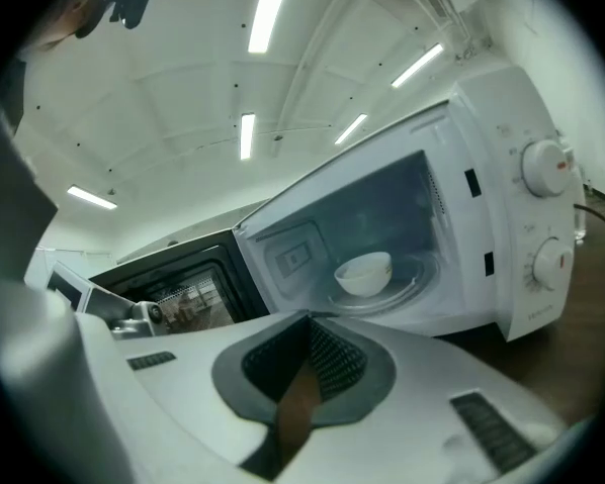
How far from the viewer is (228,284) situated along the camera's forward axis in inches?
9.49

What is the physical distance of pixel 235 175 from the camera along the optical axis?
359.7cm

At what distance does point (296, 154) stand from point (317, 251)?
179.38 inches

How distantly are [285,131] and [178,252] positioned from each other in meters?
4.067

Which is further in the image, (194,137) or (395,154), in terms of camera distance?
(194,137)

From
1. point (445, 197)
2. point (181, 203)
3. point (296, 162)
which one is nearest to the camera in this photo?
point (445, 197)

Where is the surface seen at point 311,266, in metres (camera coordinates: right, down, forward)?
(0.024, 0.068, 0.424)

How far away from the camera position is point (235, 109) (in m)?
2.237

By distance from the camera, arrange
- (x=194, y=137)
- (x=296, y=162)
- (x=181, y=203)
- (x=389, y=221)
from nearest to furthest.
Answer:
(x=389, y=221), (x=194, y=137), (x=181, y=203), (x=296, y=162)

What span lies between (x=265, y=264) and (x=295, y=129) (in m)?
4.095

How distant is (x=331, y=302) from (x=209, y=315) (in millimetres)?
211

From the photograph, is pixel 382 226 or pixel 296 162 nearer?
pixel 382 226

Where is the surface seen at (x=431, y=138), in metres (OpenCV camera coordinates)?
(0.108, -0.086, 0.088)

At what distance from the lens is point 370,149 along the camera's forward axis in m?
0.119

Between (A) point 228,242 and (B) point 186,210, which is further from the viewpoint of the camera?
(B) point 186,210

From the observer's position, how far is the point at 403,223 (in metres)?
0.339

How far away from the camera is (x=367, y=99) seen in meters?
2.609

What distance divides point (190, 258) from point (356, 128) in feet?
15.879

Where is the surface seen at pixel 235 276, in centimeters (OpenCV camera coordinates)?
(-11.4, 5.9, 24.7)

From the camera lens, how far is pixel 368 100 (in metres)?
2.648

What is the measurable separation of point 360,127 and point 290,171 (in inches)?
94.32

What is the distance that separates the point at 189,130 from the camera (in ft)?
7.279

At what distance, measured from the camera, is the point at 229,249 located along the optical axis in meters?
0.248
